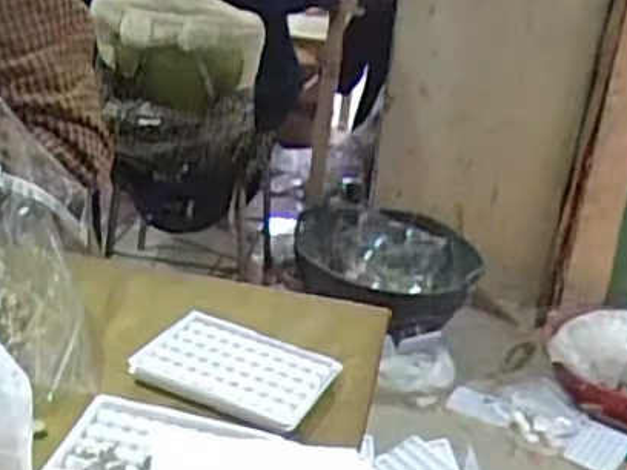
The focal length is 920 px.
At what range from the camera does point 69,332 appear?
0.67m

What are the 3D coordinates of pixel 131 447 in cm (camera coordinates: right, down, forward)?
(-11.2, 13.1, 56.5)

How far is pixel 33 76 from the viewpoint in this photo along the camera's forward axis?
955 mm

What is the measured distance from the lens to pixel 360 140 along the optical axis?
2600mm

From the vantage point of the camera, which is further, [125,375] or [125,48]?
[125,48]

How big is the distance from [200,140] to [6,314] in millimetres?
1203

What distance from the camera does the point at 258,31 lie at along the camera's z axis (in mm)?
1760

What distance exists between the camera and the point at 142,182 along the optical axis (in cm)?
194.3

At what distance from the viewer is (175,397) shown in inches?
24.74

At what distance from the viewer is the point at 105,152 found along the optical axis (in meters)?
1.00

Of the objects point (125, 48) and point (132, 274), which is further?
point (125, 48)

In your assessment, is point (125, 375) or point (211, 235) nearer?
point (125, 375)

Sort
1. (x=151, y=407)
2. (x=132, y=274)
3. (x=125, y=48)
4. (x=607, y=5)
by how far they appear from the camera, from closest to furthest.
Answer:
(x=151, y=407), (x=132, y=274), (x=607, y=5), (x=125, y=48)

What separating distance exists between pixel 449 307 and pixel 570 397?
0.29 m

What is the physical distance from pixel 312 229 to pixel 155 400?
4.885 feet

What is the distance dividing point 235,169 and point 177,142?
13.7cm

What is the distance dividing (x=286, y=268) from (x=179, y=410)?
171.4cm

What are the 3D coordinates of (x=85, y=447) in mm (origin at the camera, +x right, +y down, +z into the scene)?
(-142, 132, 566)

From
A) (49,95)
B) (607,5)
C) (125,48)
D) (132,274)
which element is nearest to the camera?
(132,274)

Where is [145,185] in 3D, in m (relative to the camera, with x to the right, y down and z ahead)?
(-0.357, -0.106, 1.934)

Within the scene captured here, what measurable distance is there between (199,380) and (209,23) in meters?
1.22

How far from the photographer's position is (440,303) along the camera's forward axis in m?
1.96

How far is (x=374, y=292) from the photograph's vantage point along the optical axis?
6.641ft
